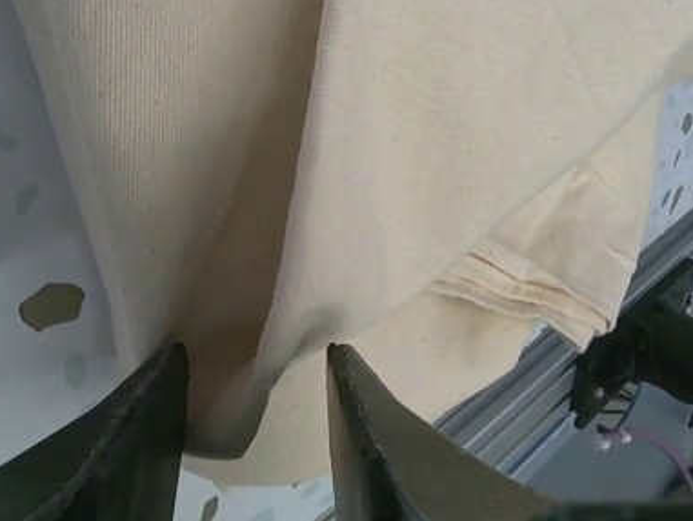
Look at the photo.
**Question:** Give the depth of pixel (170, 68) relative to the camera. Give it in inches. No need to be exact. Just the number.
**Answer:** 5

**Question:** Give the depth of pixel (202, 13) relative to the camera. Give it in inches. No need to be exact. Just the number.
**Answer:** 5

**Question:** Give the depth of pixel (410, 177) relative to the camera. Give it in inches. No need to be exact. Just the number.
**Answer:** 6

**Question:** Give the depth of pixel (137, 512) relative to the camera. Give it in inches. No need to be exact. Just the number.
**Answer:** 4

**Question:** Give the depth of pixel (504, 390) relative to the camera. Give it in inches. No need to be exact. Just the number.
**Answer:** 18

